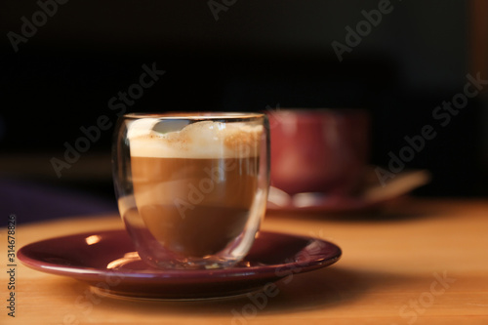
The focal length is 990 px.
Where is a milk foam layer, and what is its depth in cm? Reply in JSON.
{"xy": [194, 140], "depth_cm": 49.7}
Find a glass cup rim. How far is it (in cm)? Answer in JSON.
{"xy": [196, 115], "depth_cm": 53.7}
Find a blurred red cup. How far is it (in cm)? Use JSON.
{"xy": [318, 149], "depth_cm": 74.9}
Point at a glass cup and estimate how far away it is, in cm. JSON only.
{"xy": [192, 186], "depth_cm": 49.6}
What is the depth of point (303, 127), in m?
0.752
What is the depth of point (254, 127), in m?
0.513
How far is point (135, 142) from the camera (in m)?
0.510
